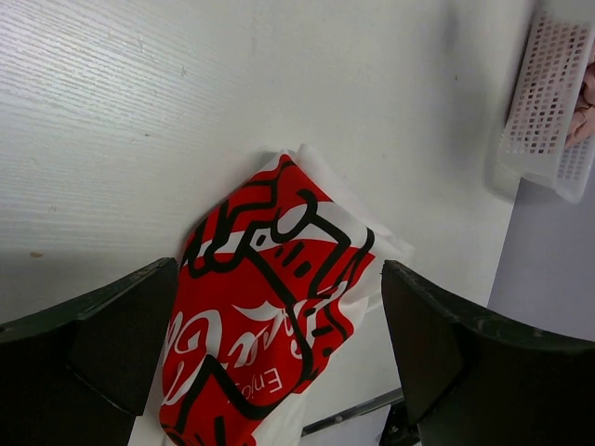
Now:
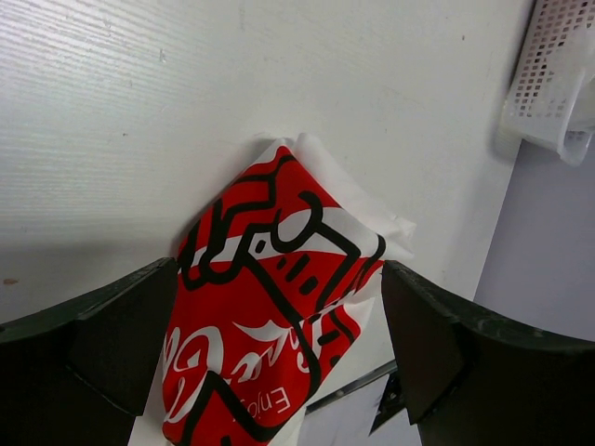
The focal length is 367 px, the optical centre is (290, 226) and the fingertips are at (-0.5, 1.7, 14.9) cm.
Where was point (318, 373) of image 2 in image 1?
[310, 360]
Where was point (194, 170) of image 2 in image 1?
[205, 173]
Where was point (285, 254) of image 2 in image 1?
[282, 244]
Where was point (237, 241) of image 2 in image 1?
[240, 235]
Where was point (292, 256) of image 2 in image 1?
[288, 245]
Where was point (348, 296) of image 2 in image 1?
[341, 289]
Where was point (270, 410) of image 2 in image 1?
[262, 389]
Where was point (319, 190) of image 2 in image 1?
[315, 188]
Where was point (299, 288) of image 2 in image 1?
[294, 271]
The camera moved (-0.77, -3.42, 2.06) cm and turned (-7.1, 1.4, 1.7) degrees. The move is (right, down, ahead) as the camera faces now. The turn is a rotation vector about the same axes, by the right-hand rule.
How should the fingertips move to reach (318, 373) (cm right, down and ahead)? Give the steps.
Same point in image 1: (310, 360)
Lens distortion: small
With the camera's turn undone = (310, 360) rotated by (7.1, -1.4, -1.7) degrees = (304, 310)
Parallax in y = 310 - 373 = -63 px
Pixels from centre = 310 - 226 = 84 px
Depth = (focal length * move down - pixels from centre * move ahead) / parallax = (367 * (-3.42) - 84 * 2.06) / (-63) = (-1255.14 - 173.04) / (-63) = -1428.18 / (-63) = 22.7 cm
Right of the camera = (x - centre x) * depth / focal length = (318 - 290) * 22.7 / 367 = 1.7 cm
Down from the camera = (y - centre y) * depth / focal length = (373 - 226) * 22.7 / 367 = 9.1 cm
Offset = (right, down, depth) - fingertips = (1.7, 9.1, 22.7) - (-0.5, 1.7, 14.9) = (2.2, 7.4, 7.8) cm
Would the fingertips close on that exact spot? no
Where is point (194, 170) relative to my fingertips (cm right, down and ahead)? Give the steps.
Same point in image 1: (205, 173)
Lens distortion: small
With the camera's turn undone = (205, 173) rotated by (7.1, -1.4, -1.7) degrees = (191, 128)
Parallax in y = 128 - 170 = -42 px
Pixels from centre = 128 - 226 = -98 px
Depth = (focal length * move down - pixels from centre * move ahead) / parallax = (367 * (-3.42) - (-98) * 2.06) / (-42) = (-1255.14 - (-201.88)) / (-42) = -1053.26 / (-42) = 25.1 cm
Right of the camera = (x - centre x) * depth / focal length = (194 - 290) * 25.1 / 367 = -6.6 cm
Down from the camera = (y - centre y) * depth / focal length = (170 - 226) * 25.1 / 367 = -3.8 cm
Offset = (right, down, depth) - fingertips = (-6.6, -3.8, 25.1) - (-0.5, 1.7, 14.9) = (-6.1, -5.5, 10.2) cm
Would the fingertips close on that exact spot? no
